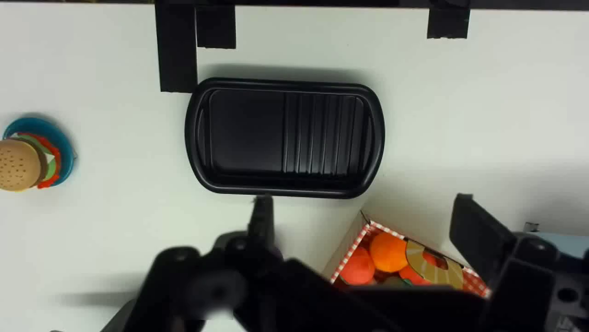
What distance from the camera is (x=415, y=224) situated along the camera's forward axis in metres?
0.502

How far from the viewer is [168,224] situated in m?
0.508

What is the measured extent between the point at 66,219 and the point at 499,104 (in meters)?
0.639

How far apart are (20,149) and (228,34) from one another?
11.67 inches

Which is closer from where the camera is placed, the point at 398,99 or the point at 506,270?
the point at 506,270

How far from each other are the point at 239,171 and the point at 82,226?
0.259 metres

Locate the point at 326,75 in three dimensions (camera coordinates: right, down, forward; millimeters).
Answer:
(39, -119, 440)

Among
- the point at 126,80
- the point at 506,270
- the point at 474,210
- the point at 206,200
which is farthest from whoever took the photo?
the point at 206,200

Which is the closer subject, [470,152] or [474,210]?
[474,210]

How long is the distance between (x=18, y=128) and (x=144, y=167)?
6.65 inches

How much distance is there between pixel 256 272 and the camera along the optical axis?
0.316 feet

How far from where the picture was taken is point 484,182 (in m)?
0.481

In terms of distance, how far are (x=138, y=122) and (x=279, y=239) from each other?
259mm

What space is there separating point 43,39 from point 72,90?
0.068 meters

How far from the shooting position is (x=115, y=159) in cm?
47.9

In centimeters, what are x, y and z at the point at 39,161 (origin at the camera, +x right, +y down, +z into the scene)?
(-33.0, -0.7, 43.5)

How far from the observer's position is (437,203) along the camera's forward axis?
49.2 cm

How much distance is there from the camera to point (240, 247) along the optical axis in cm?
11.3

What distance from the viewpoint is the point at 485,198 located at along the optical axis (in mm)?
489

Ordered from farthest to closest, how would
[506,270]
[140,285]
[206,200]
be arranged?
[140,285] → [206,200] → [506,270]

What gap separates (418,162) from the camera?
47.4 centimetres

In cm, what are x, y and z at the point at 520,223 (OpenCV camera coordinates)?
(33.2, 8.4, 50.0)

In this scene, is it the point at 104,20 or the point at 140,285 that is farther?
the point at 140,285
